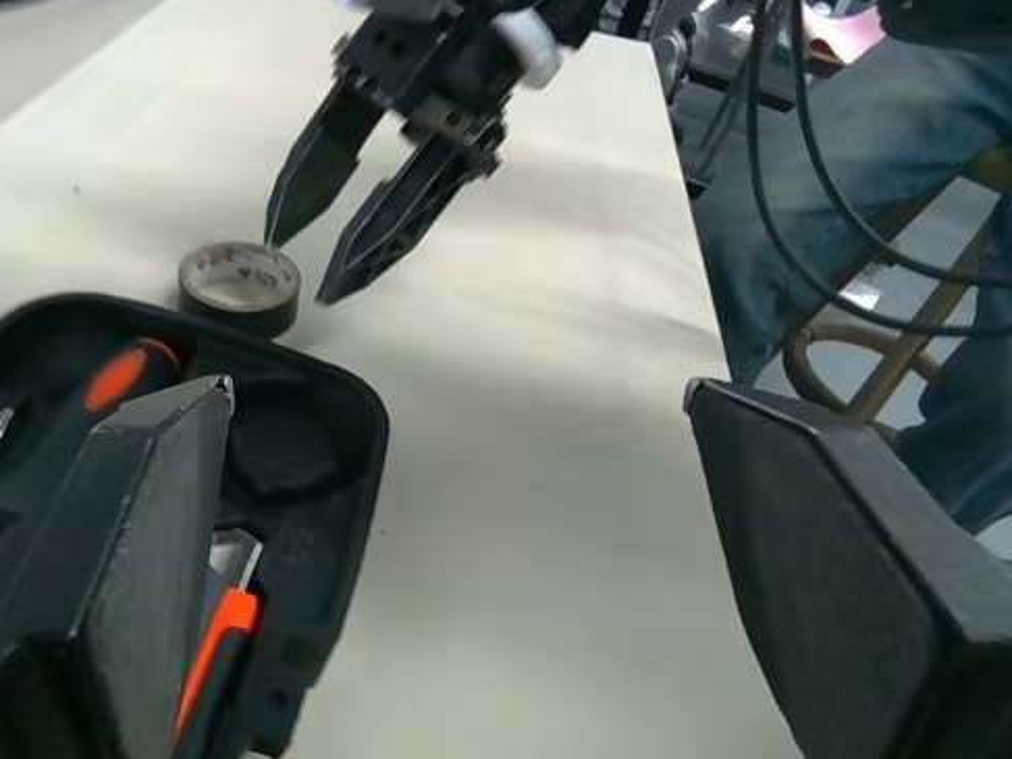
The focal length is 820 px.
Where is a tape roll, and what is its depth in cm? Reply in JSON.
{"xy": [242, 288], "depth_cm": 31.8}
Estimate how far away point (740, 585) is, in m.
0.088
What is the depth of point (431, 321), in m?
0.348
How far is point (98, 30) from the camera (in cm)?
49.6
